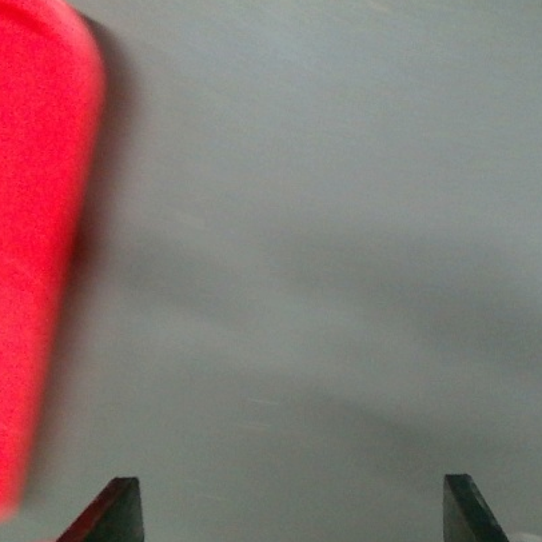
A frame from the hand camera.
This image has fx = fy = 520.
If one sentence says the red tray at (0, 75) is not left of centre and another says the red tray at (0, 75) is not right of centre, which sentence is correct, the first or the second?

The second.

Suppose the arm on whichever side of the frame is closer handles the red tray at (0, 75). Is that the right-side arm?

No.

